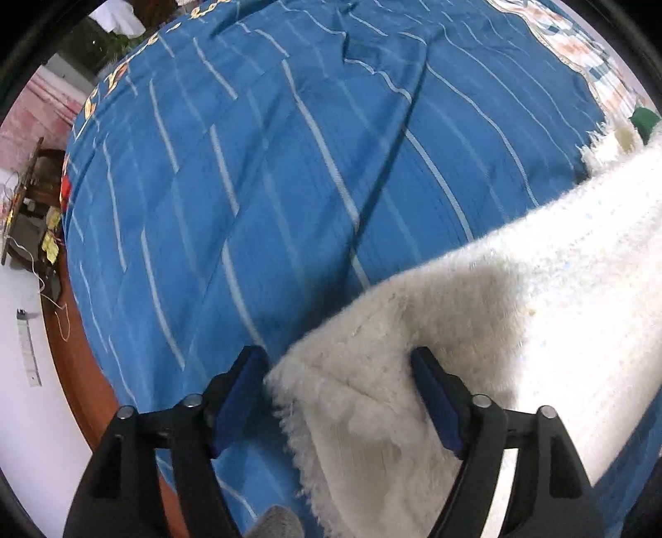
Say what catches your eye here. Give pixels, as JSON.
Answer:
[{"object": "checked cover", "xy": [579, 46]}, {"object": "fuzzy cream knit garment", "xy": [517, 315]}, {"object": "blue striped bedspread", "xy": [269, 166]}]

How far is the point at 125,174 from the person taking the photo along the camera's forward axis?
0.129 metres

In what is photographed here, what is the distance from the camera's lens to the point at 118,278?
0.119 metres
